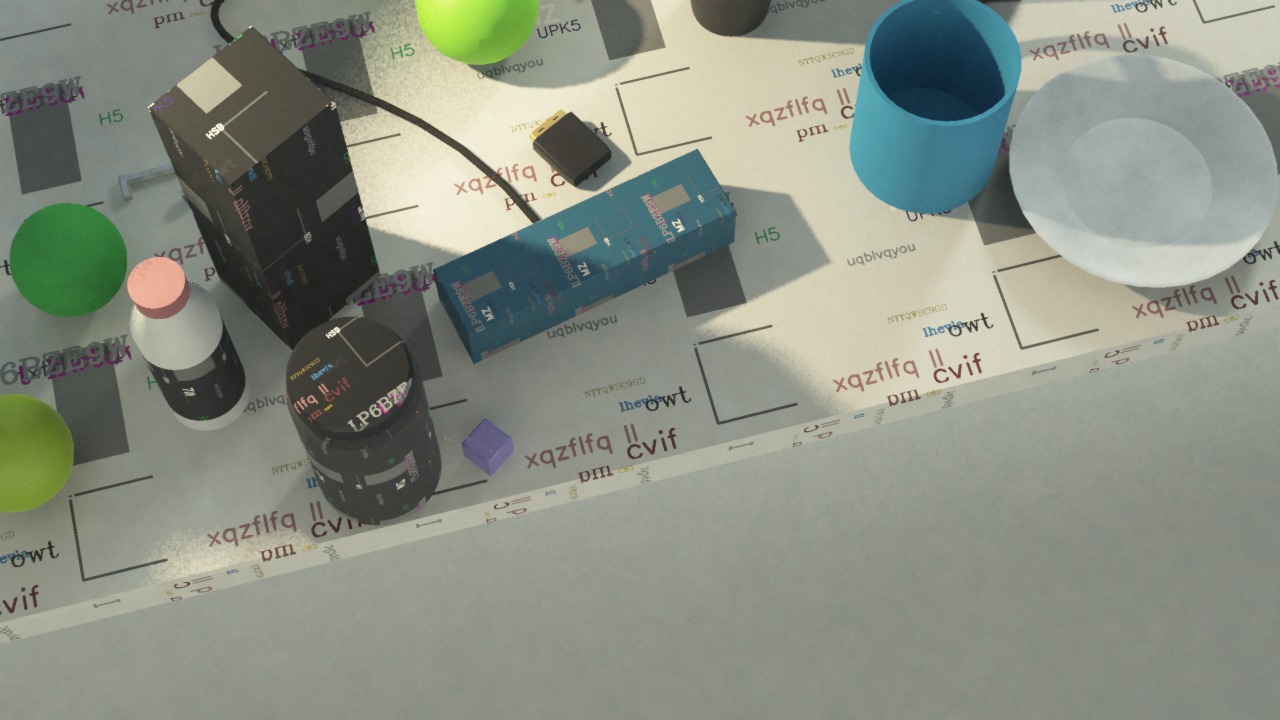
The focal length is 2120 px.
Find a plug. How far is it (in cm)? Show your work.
Pixel: (569, 147)
Opposite edges: (545, 122), (594, 171)
Size in pixels = sqrt((594 - 545)^2 + (171 - 122)^2) = 69 px
True size ≈ 4.4 cm
Depth = focal length * true size / size in pixels = 2120 * 4.4 / 69 = 135.2 cm
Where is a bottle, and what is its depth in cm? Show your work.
Pixel: (186, 346)
Opposite edges: (146, 362), (223, 324)
Size in pixels = sqrt((223 - 146)^2 + (362 - 324)^2) = 86 px
True size ≈ 4.6 cm
Depth = focal length * true size / size in pixels = 2120 * 4.6 / 86 = 113.4 cm
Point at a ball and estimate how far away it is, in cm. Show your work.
Pixel: (68, 260)
Opposite edges: (68, 203), (68, 316)
Size in pixels = 316 - 203 = 113 px
True size ≈ 6.5 cm
Depth = focal length * true size / size in pixels = 2120 * 6.5 / 113 = 121.9 cm
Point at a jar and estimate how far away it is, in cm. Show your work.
Pixel: (364, 420)
Opposite edges: (303, 445), (425, 396)
Size in pixels = sqrt((425 - 303)^2 + (445 - 396)^2) = 131 px
True size ≈ 6.8 cm
Depth = focal length * true size / size in pixels = 2120 * 6.8 / 131 = 110.0 cm
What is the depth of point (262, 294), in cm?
120.1
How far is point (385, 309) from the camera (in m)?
1.262
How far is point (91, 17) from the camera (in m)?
1.349
